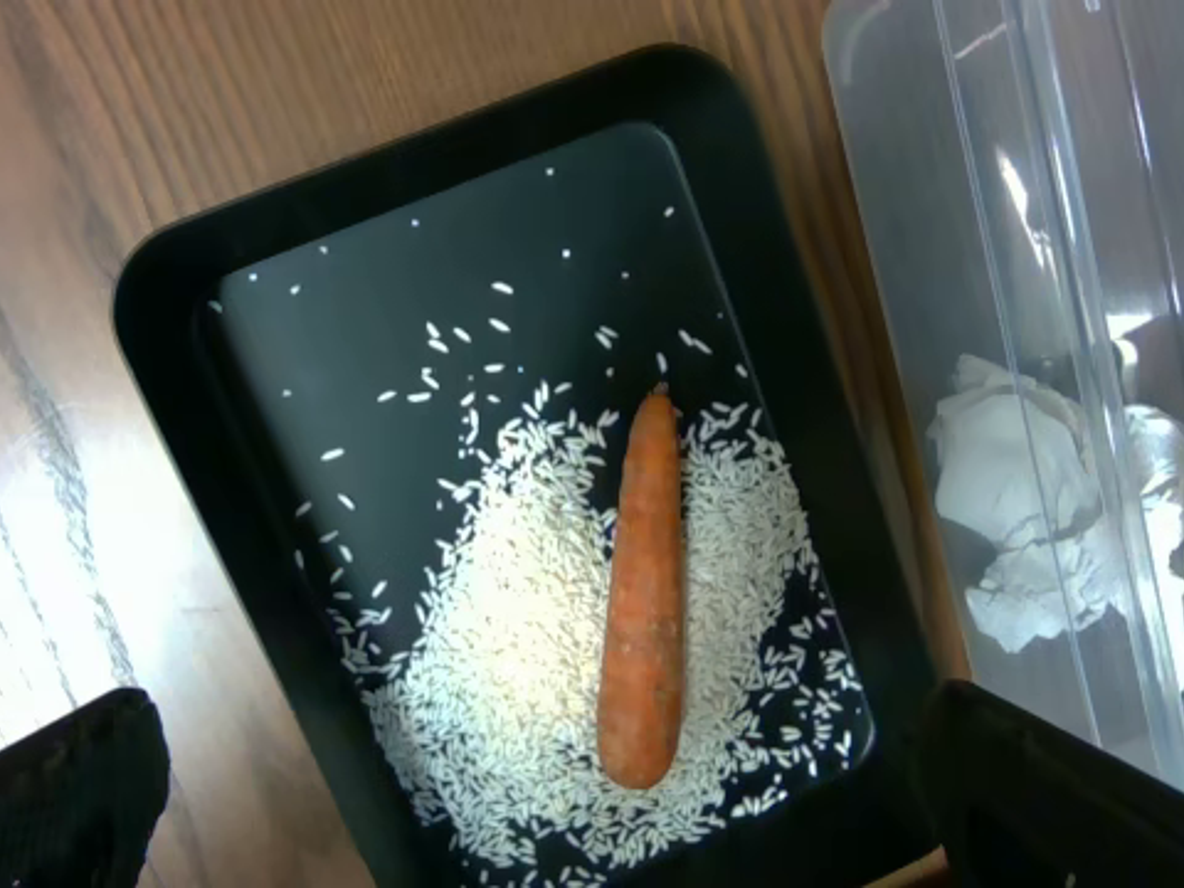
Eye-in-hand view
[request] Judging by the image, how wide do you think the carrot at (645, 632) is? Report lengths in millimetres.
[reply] 22 millimeters.
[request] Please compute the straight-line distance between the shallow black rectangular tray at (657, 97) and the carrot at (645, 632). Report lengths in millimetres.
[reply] 169 millimeters.
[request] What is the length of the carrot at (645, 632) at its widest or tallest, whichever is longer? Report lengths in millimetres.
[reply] 129 millimeters.
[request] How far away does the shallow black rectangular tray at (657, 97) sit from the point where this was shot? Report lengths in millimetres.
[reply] 250 millimeters.
